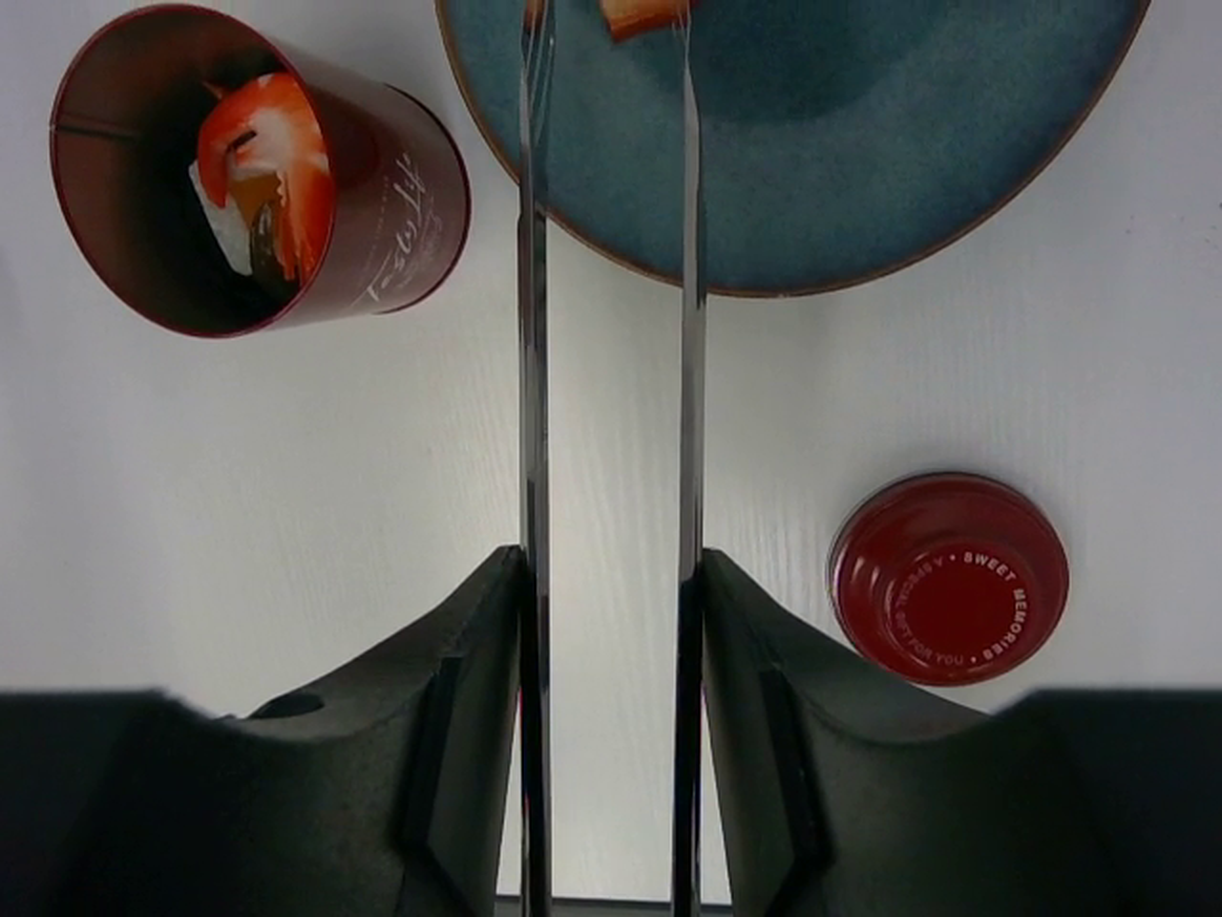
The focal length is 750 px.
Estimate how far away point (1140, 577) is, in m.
0.279
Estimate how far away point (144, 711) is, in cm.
3.6
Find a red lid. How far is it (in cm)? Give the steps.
Position in the image: (948, 574)
Edges: (829, 579), (1068, 579)
Span in pixels = 1068 - 829 = 239 px
Physical span: about 8.4 cm
Depth = focal length * physical span / span in pixels = 750 * 8.4 / 239 = 26.4 cm
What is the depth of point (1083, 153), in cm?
24.5
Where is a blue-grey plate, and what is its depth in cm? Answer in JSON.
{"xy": [875, 125], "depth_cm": 24.2}
